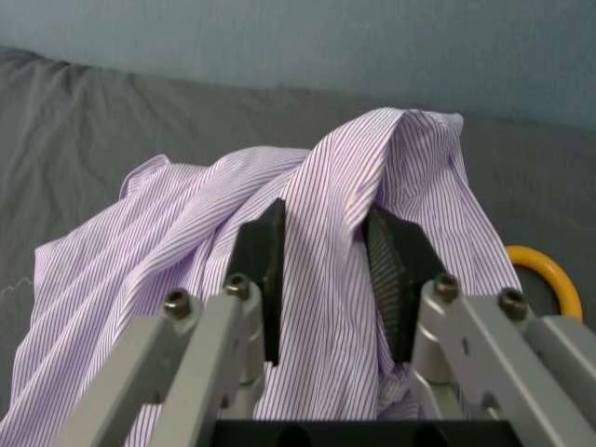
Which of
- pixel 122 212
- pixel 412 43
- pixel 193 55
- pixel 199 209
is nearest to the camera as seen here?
pixel 199 209

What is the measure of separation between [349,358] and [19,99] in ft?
1.971

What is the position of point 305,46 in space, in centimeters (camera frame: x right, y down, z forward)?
(1.5, -17.3, 39.1)

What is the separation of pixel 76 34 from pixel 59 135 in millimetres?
201

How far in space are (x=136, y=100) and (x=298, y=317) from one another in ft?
1.419

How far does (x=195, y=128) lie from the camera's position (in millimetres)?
404

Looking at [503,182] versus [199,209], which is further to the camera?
[503,182]

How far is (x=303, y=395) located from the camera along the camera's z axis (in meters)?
0.135

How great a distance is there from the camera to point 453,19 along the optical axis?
315mm

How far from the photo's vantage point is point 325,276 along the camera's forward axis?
0.471 feet

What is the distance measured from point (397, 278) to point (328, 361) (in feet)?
0.172

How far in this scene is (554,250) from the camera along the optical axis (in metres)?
0.244

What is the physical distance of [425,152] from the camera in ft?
0.529

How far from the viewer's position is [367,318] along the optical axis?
0.133 metres

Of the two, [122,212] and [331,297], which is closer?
[331,297]

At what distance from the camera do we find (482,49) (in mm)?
321

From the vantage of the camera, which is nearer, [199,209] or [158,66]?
[199,209]

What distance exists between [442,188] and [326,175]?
0.068m

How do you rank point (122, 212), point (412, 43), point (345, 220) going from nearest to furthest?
1. point (345, 220)
2. point (122, 212)
3. point (412, 43)

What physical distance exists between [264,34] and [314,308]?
0.344 m

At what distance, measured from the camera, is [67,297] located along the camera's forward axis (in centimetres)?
21.5

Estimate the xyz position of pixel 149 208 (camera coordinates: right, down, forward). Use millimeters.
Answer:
(-115, -10, 242)

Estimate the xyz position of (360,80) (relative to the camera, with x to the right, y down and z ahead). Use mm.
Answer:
(85, -139, 391)
